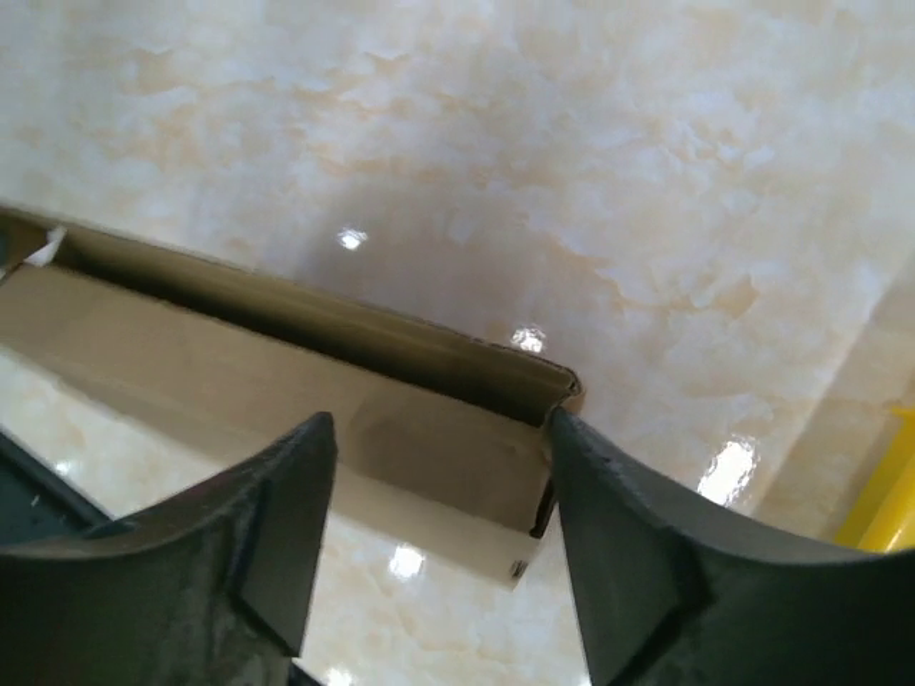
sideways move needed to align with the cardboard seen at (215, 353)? 7.0 cm to the left
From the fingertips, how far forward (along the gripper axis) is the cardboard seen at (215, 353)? 2.8 cm
